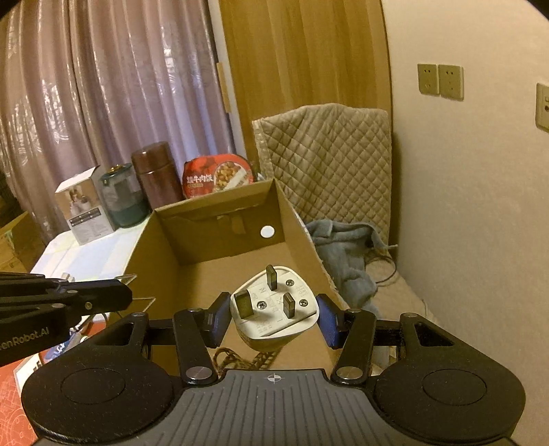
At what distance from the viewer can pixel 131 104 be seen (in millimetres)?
1220

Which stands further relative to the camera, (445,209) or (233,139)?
(233,139)

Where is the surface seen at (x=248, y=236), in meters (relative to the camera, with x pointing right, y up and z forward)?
(-0.044, 0.002, 0.460)

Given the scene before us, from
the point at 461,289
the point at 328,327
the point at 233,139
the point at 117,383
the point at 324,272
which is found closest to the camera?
the point at 117,383

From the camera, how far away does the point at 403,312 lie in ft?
2.187

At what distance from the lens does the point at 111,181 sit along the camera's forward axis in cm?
57.9

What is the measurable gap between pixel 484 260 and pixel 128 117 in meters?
1.792

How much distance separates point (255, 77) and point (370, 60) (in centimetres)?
37.0

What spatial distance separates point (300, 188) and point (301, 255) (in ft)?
1.399

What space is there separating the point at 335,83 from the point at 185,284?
0.674 meters

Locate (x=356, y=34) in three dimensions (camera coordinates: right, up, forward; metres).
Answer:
(0.252, 0.613, 0.567)

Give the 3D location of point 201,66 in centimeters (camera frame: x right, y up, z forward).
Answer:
(-41.2, 98.7, 120.1)

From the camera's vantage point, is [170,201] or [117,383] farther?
[170,201]

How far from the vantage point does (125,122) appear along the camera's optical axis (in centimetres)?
125.4

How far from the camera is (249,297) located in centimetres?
12.1

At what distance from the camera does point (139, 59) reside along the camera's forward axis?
1.072 metres

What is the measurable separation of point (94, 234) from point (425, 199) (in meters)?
1.010

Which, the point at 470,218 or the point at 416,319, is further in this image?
the point at 470,218

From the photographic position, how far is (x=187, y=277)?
44.1 cm

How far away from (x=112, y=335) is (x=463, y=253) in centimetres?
77.6

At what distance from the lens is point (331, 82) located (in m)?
0.645

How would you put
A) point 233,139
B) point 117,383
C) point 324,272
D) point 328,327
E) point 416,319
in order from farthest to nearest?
1. point 233,139
2. point 324,272
3. point 328,327
4. point 416,319
5. point 117,383

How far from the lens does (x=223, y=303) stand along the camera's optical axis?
0.118 meters
